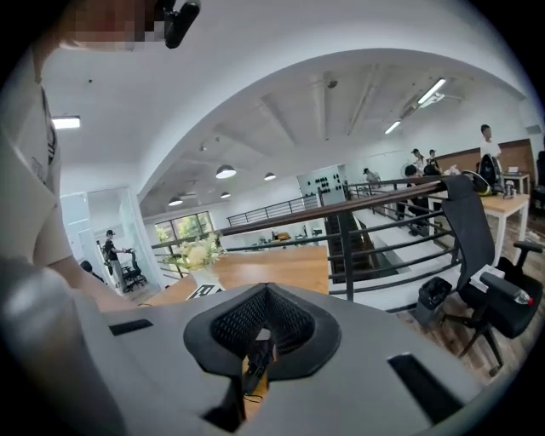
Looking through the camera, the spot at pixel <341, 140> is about five hundred twenty-one centimetres away.
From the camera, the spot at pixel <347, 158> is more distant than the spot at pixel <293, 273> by four hundred seventy-four centimetres.
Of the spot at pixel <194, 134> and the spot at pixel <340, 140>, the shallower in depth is the spot at pixel <194, 134>.
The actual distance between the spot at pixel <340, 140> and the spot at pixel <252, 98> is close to six hundred centimetres.
